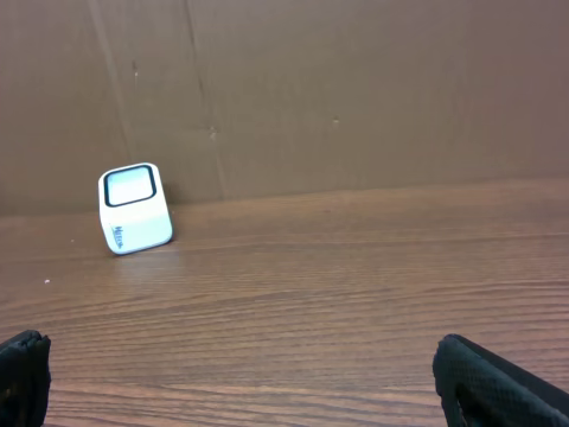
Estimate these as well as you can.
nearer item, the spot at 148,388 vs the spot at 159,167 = the spot at 148,388
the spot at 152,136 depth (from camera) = 61 cm
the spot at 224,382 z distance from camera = 31 cm
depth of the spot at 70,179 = 66 cm
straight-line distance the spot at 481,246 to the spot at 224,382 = 32 cm
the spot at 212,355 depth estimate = 34 cm
